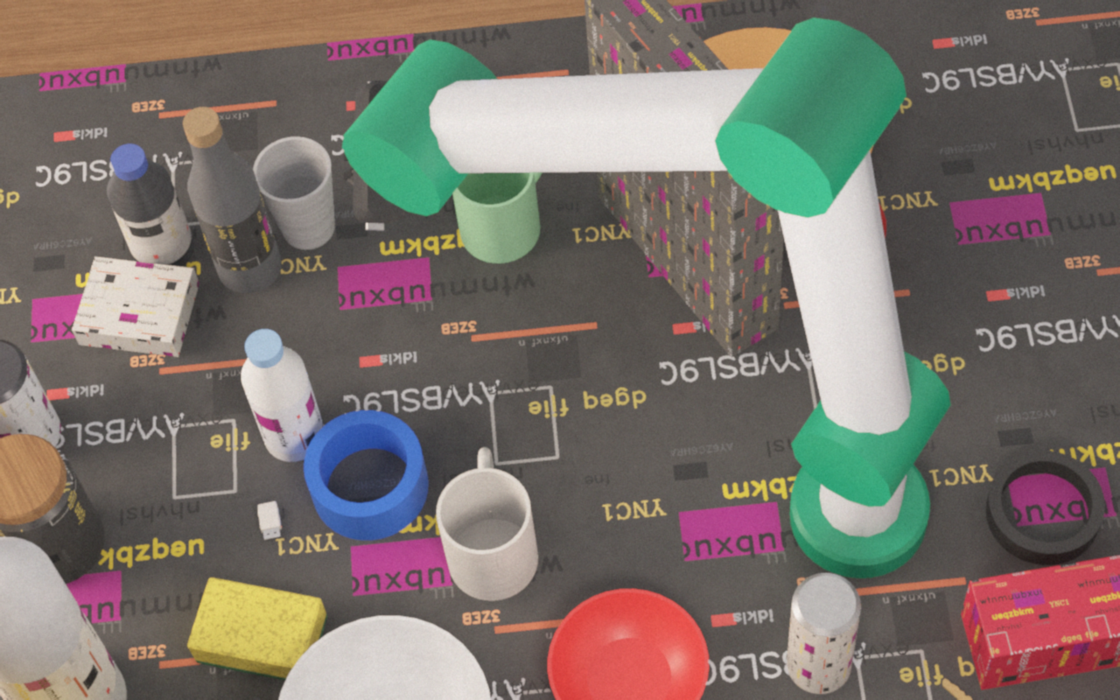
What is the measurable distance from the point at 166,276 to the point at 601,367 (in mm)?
406

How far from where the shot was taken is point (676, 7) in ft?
7.184

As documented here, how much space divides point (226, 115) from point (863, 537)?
0.750 meters

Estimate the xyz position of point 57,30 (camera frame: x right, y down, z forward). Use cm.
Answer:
(-68.0, -43.3, 302.2)

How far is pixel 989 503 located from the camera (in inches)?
74.23

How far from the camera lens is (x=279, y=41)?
2.992 metres

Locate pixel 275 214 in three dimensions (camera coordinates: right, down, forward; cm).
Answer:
(-25.8, -12.3, 202.6)

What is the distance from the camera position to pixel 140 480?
196.7cm

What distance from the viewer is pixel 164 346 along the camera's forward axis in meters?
2.013

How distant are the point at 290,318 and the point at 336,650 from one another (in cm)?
34.9

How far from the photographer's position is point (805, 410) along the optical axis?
6.446ft

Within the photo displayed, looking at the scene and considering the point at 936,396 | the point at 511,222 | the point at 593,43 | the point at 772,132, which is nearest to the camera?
the point at 772,132

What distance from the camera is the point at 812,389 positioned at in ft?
6.478

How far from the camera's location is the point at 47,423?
1.954 metres

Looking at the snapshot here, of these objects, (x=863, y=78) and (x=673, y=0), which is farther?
(x=673, y=0)

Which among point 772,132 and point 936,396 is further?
point 936,396

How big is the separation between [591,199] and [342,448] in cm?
34.2

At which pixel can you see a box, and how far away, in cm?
[136,306], 202.3 cm
